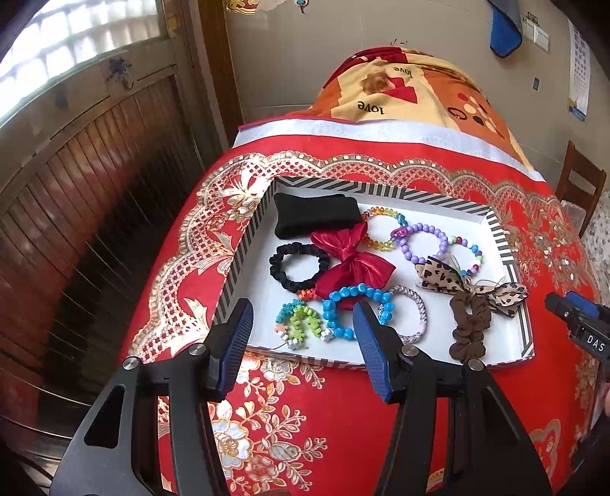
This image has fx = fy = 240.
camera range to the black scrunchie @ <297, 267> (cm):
26.0
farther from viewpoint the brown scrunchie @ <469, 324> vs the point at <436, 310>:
point at <436, 310>
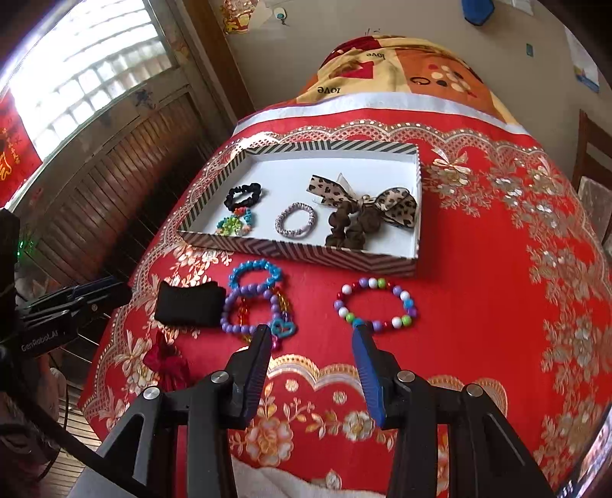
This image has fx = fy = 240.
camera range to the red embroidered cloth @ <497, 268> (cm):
20.2
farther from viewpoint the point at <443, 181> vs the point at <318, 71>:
point at <318, 71>
